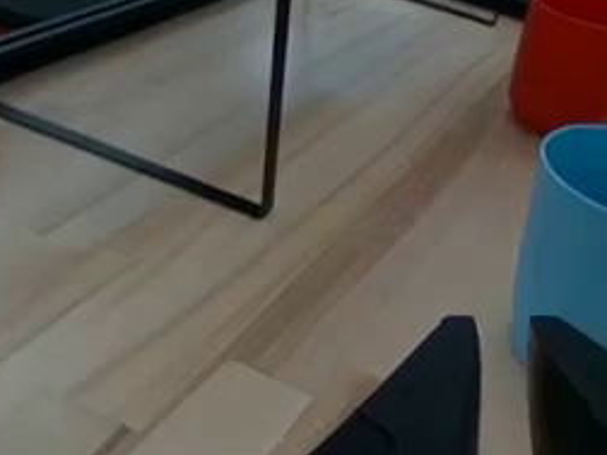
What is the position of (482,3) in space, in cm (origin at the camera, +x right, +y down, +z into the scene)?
(17.8, -22.3, 75.8)

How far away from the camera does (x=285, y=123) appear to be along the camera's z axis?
0.514 meters

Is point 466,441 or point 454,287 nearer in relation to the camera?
point 466,441

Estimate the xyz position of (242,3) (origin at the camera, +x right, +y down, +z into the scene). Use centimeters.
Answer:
(-5.0, -19.2, 68.7)

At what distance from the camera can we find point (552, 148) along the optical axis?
0.320 m

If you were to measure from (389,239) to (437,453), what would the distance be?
352 mm

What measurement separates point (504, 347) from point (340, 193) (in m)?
0.141

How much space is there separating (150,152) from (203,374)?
18.0 cm

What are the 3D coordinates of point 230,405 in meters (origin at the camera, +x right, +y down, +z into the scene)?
(-0.027, 0.070, 0.315)

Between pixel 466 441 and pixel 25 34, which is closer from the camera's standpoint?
pixel 466 441

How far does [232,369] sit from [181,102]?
0.243 meters

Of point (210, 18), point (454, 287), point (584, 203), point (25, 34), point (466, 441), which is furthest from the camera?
point (210, 18)

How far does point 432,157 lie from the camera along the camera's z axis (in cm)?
49.5

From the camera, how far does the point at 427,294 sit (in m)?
0.380

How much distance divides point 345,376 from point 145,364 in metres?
0.081

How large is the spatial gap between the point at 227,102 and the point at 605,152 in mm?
274

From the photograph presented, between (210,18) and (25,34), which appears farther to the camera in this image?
(210,18)

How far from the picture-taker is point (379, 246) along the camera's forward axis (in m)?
0.412

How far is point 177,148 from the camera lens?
477 mm

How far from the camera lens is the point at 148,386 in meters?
0.321

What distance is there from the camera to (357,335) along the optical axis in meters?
0.353

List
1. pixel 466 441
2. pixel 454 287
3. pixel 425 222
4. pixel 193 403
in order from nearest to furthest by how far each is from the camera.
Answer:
pixel 466 441 < pixel 193 403 < pixel 454 287 < pixel 425 222

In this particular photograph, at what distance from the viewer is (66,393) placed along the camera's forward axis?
316mm
